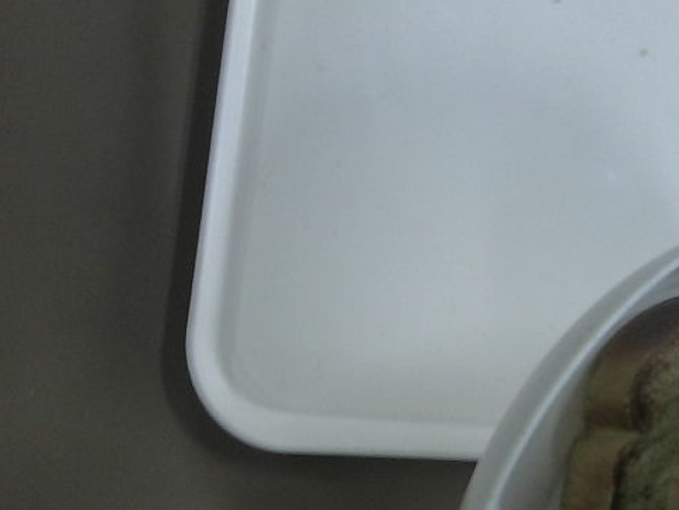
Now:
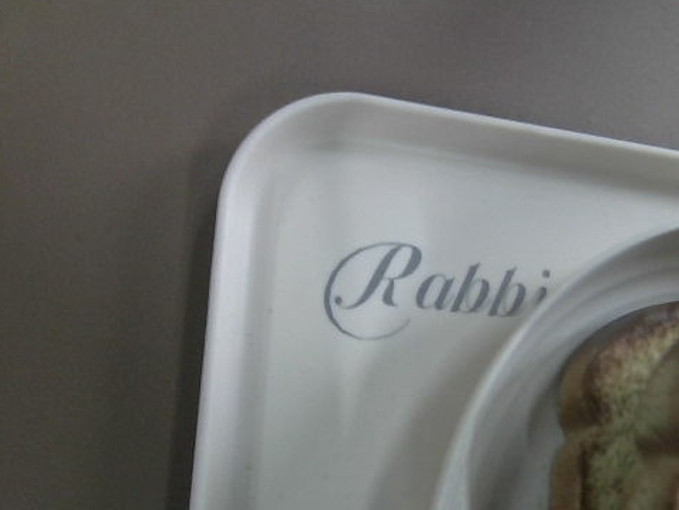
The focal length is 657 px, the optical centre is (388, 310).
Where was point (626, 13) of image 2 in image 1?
out of view
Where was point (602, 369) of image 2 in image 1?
moved
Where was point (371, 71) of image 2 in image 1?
out of view
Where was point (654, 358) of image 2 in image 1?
moved
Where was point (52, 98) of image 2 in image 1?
out of view
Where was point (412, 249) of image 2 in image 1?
out of view
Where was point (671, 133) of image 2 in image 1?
out of view
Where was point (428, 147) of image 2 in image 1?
out of view
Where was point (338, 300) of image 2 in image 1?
out of view
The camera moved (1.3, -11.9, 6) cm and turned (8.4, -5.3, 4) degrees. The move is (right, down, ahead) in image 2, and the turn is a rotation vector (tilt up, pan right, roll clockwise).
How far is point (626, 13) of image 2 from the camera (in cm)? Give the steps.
In image 1: out of view, so can't triangulate
Depth by eye ≈ 21.5 cm
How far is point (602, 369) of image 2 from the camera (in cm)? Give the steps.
In image 1: it moved, so can't triangulate
Depth by eye ≈ 16.4 cm
